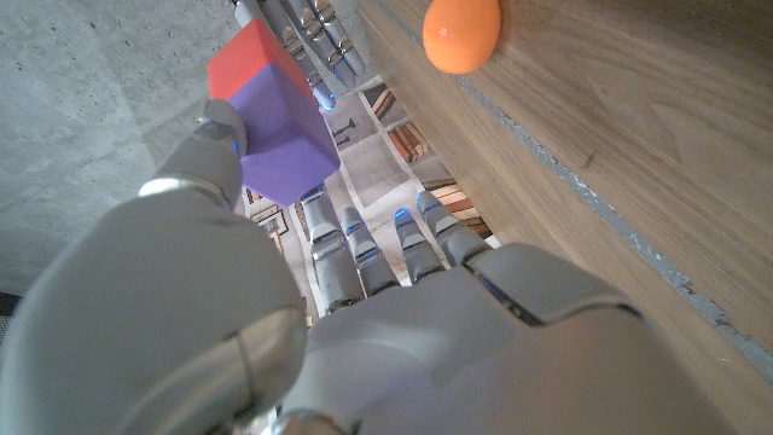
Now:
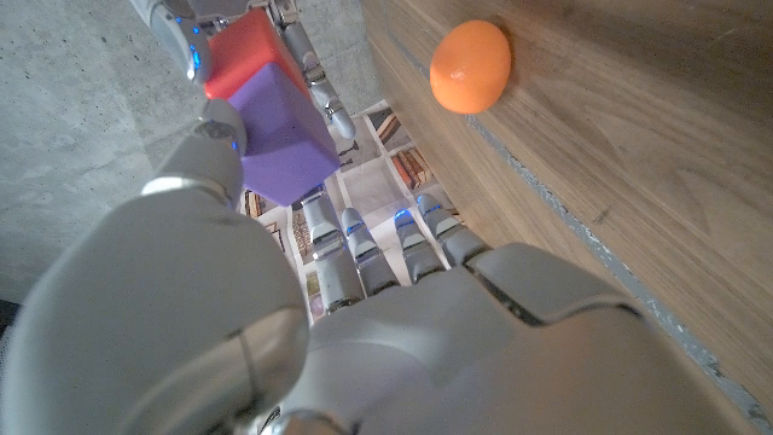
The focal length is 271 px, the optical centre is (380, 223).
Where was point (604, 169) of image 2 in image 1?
[589, 114]
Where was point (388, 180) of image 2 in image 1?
[385, 155]
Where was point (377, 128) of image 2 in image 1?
[372, 104]
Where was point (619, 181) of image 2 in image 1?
[602, 124]
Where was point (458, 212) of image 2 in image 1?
[456, 181]
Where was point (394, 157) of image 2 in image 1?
[391, 132]
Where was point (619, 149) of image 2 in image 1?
[601, 92]
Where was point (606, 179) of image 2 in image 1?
[591, 124]
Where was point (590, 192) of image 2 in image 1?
[577, 140]
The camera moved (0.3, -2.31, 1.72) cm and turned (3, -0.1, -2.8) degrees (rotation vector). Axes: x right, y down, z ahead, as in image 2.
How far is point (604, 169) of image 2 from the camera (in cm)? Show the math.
In image 1: (589, 114)
Lens distortion: small, but non-square pixels can throw off triangulation
Estimated depth ≈ 20.5 cm
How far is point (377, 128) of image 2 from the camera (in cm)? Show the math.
In image 1: (372, 104)
Lens distortion: small, but non-square pixels can throw off triangulation
Estimated depth ≈ 84.9 cm
